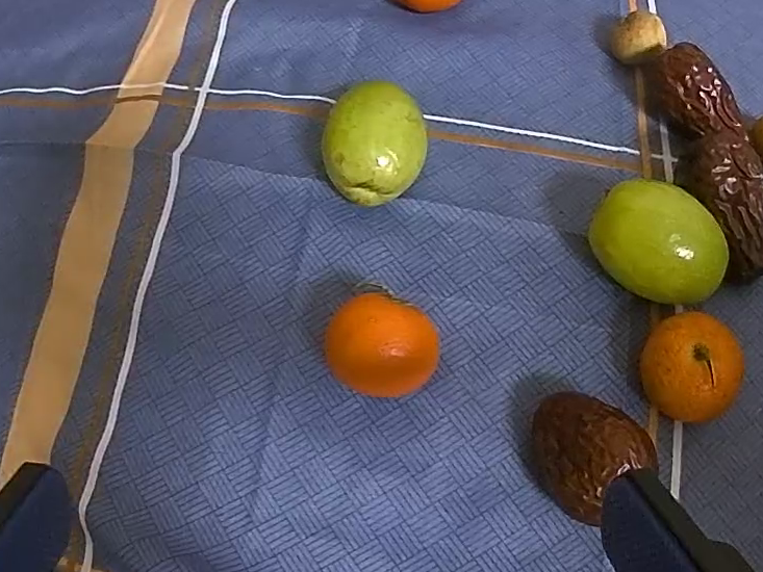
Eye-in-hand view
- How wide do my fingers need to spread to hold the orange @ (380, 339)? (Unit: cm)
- 3.5 centimetres
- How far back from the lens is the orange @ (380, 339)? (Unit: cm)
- 18.9 centimetres
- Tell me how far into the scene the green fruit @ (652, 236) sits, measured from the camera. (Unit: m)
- 0.185 metres
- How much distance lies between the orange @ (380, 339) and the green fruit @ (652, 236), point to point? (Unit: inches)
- 3.7 inches
